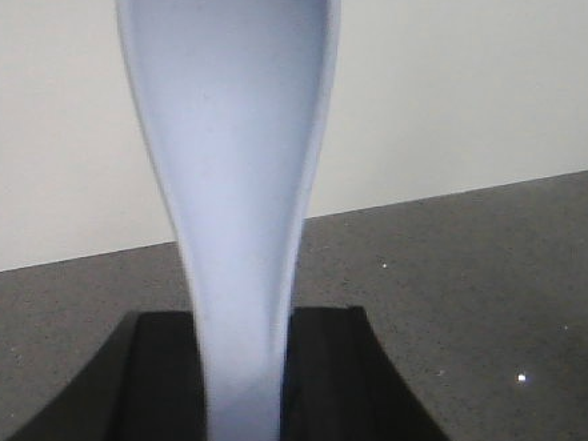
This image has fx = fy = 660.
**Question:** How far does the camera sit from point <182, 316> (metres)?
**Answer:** 0.105

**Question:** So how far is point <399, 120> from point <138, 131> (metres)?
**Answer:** 0.283

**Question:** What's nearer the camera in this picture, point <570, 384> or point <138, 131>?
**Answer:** point <570, 384>

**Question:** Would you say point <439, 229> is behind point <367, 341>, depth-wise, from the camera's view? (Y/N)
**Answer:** Y

